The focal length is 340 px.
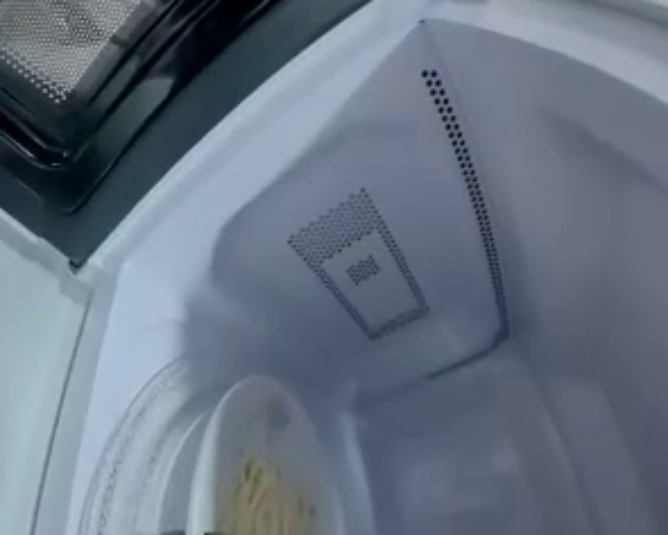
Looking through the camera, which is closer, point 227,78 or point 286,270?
point 227,78

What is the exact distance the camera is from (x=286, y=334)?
261 mm

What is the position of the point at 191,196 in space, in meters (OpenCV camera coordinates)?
(-0.065, -0.037, 0.159)

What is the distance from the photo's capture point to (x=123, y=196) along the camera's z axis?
155 millimetres

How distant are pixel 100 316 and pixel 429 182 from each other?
7.34 inches

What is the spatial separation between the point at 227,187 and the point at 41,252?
121 mm

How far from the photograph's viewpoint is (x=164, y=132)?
0.15 m

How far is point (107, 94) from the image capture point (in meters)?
0.14

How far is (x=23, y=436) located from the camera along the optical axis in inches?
3.84

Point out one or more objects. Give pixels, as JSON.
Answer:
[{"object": "glass turntable", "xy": [127, 459]}]

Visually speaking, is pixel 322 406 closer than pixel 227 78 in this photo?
No

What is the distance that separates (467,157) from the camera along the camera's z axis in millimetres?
184

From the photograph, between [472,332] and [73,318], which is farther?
[472,332]

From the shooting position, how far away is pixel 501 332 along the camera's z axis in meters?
0.30

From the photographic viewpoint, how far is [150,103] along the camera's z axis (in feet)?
0.45

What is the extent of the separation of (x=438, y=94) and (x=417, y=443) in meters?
0.26

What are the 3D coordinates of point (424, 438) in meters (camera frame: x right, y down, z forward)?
(0.087, 0.142, 0.289)

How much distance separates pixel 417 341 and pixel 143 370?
236 mm
